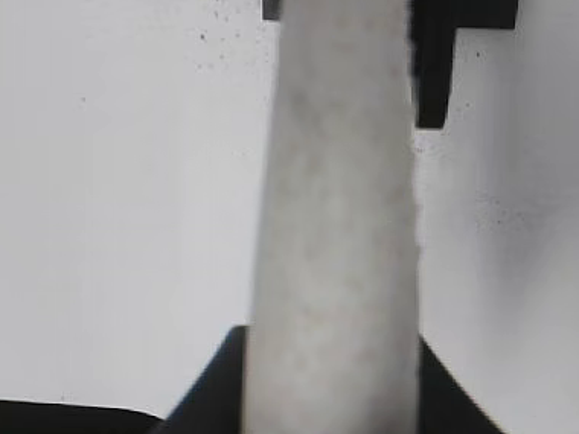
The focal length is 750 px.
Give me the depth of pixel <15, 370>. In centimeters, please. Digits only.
31.9
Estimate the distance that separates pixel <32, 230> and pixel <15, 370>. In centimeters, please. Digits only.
6.7
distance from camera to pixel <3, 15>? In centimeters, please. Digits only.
25.8
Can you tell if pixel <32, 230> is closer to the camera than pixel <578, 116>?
No.
